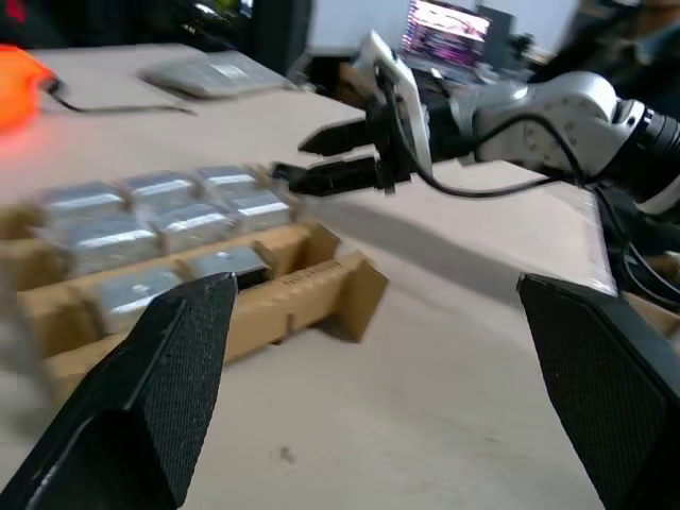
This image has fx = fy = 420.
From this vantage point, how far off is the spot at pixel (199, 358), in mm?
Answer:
78
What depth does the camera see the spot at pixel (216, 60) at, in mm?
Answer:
636
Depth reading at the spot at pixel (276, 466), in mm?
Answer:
186
